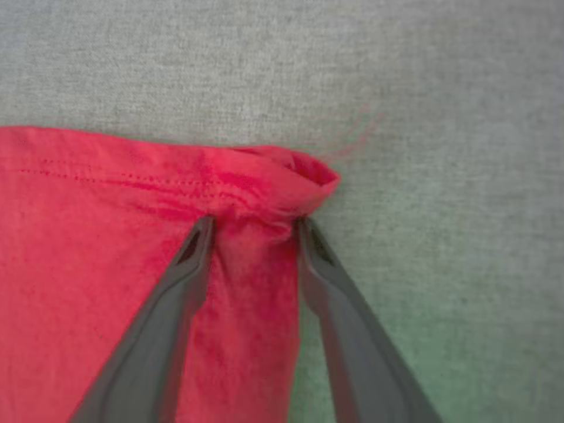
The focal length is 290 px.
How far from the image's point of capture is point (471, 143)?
9.9 centimetres

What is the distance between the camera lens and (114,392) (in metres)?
0.053

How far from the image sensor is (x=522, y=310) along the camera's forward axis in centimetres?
10.1

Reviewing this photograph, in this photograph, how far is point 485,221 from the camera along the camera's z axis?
99 mm

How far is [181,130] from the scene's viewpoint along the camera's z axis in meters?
0.114

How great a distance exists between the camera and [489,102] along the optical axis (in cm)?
10.0

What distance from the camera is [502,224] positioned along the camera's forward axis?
99mm

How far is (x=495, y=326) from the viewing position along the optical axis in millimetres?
101
